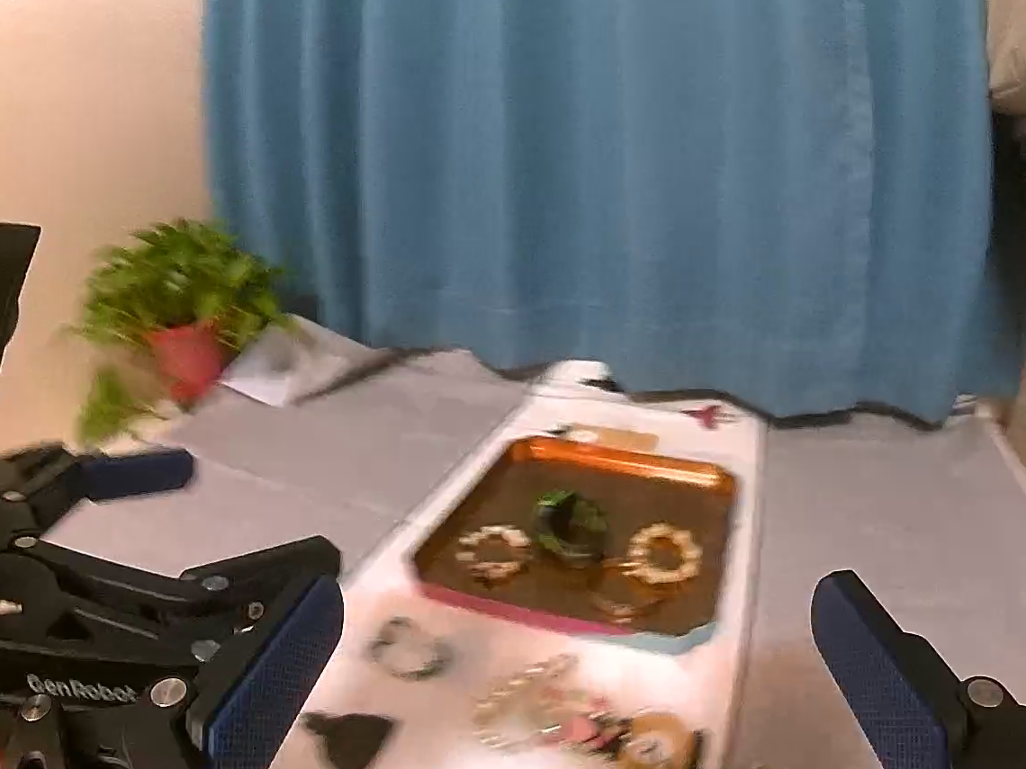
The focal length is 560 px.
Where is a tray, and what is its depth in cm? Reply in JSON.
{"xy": [635, 488], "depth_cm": 54.9}
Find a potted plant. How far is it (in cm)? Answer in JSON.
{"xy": [180, 297], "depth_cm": 66.9}
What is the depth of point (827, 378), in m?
0.61
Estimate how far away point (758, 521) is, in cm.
48.5
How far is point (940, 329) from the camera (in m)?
0.56
